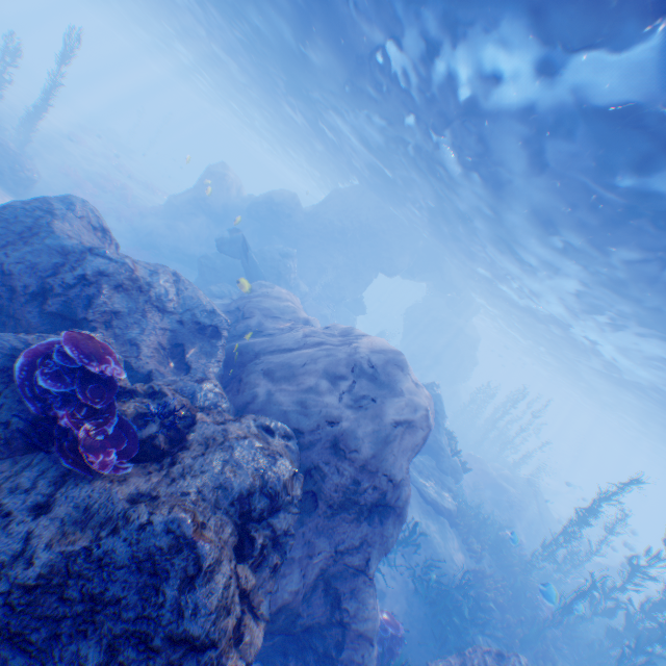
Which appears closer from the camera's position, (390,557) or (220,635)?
(220,635)

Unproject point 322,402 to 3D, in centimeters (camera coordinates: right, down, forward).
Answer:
(-23, 144, 691)

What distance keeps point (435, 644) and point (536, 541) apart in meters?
17.7

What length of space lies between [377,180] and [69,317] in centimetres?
2248

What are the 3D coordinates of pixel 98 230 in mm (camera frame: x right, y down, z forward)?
(-6221, -2717, 8828)

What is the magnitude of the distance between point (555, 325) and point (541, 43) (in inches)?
869

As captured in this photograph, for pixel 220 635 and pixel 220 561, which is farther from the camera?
pixel 220 561

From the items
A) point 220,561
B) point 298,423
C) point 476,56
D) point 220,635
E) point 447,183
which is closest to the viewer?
point 220,635

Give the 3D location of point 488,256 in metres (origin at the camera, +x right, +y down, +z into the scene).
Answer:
(10.10, -4.96, 21.61)

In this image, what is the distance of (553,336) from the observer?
28.1 metres

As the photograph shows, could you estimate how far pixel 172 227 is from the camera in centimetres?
2442

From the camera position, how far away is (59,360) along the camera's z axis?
4008mm

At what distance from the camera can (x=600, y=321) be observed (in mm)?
17891

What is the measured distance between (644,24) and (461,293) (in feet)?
99.4

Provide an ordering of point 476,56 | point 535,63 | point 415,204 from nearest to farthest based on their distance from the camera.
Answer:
point 535,63
point 476,56
point 415,204

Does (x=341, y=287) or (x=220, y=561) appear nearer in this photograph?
(x=220, y=561)

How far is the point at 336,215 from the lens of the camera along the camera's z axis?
27.9 m

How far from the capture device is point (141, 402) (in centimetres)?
483

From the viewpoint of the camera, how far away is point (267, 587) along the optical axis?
402cm

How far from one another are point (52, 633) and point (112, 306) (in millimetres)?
5540

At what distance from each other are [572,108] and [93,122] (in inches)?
2439

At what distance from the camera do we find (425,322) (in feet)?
131

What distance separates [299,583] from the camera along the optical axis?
5.69 metres
